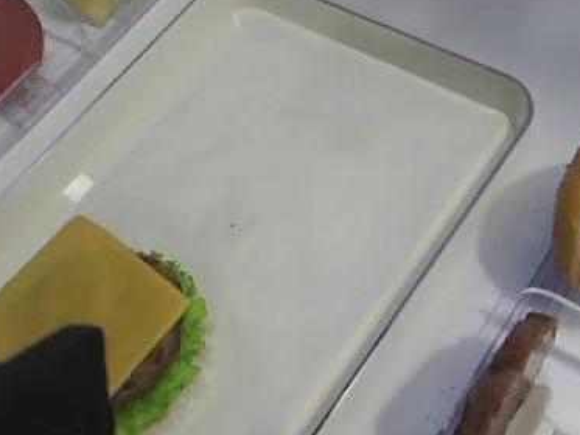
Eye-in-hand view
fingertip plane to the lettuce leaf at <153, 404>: 22.0cm
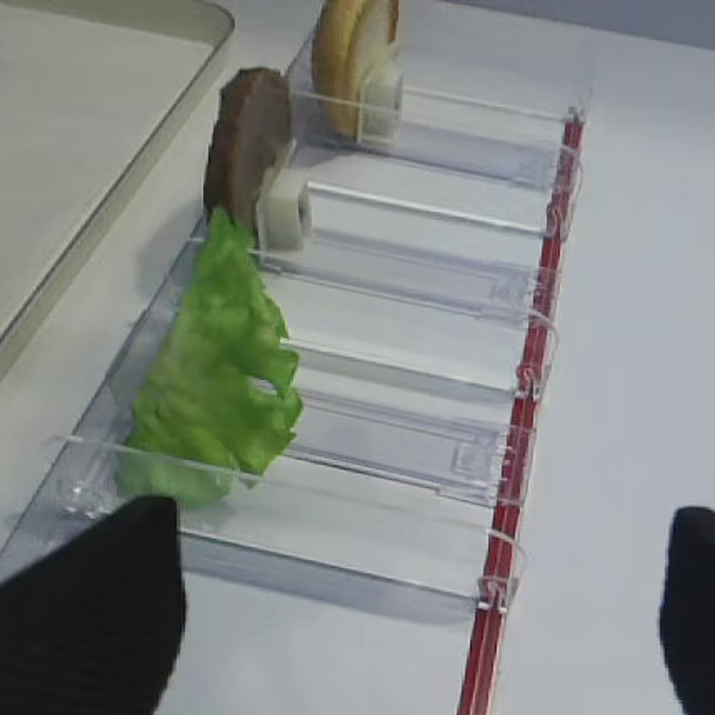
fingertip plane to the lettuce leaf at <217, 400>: 17.3cm
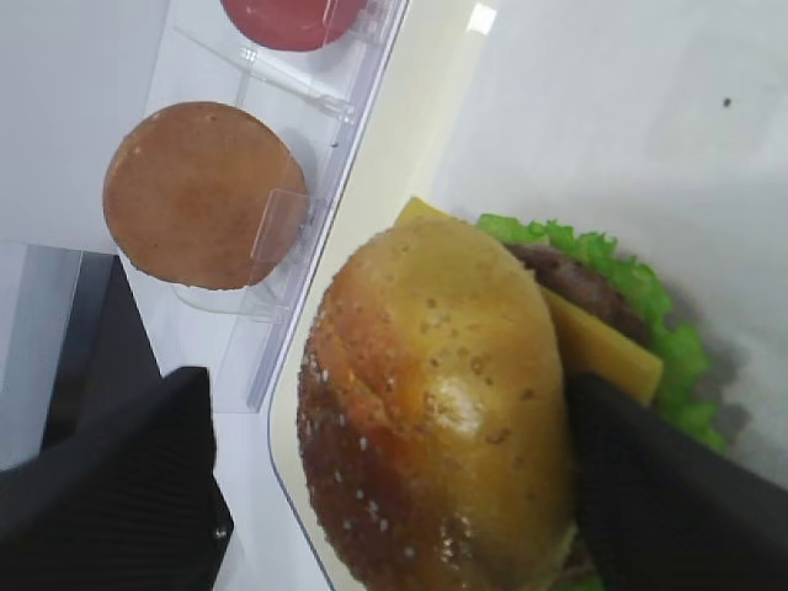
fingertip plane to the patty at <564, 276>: 2.1cm
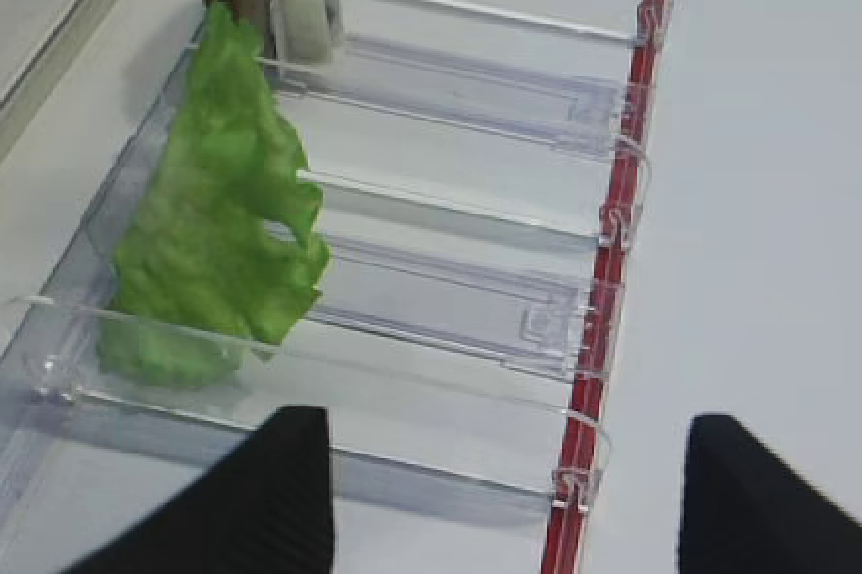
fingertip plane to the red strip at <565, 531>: 13.8cm
